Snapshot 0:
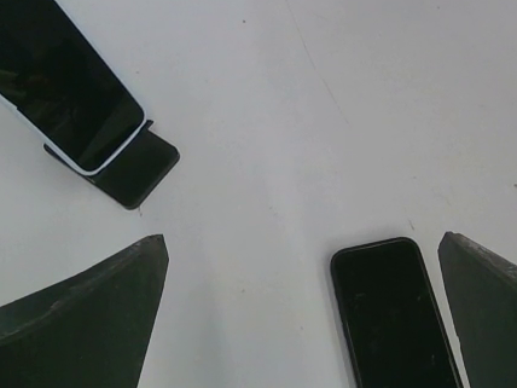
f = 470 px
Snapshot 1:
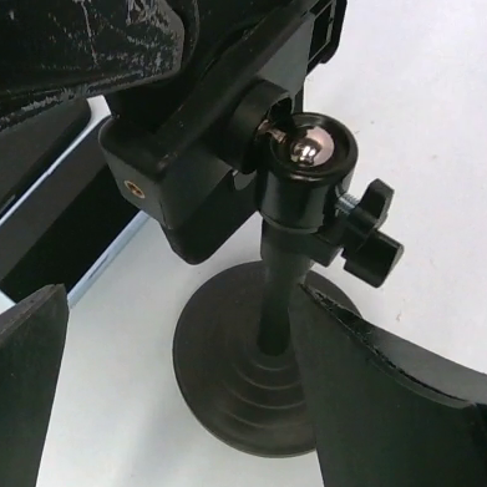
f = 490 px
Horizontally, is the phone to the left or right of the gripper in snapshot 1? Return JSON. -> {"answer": "left"}
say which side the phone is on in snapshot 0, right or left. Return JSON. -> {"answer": "right"}
